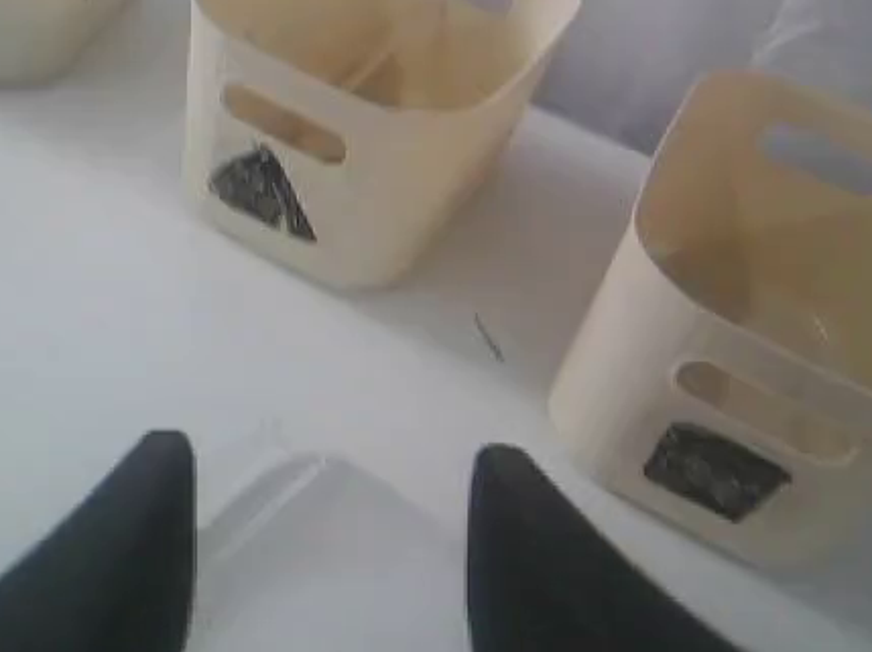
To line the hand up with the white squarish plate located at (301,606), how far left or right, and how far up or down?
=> 1.3 cm left / 23.6 cm down.
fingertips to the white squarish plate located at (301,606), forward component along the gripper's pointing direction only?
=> Around 26.2 cm.
